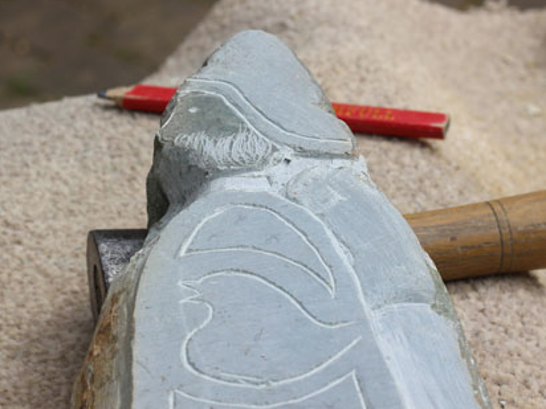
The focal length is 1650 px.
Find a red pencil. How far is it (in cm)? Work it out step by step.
Pixel: (342, 111)
Edges: (98, 93), (448, 125)
Size in pixels = sqrt((448 - 98)**2 + (125 - 93)**2) = 351 px
Real size ~ 17.0 cm
Distance = focal length * real size / size in pixels = 1650 * 17.0 / 351 = 79.9 cm
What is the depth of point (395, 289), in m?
0.594
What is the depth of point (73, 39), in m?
1.172
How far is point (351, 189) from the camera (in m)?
0.624
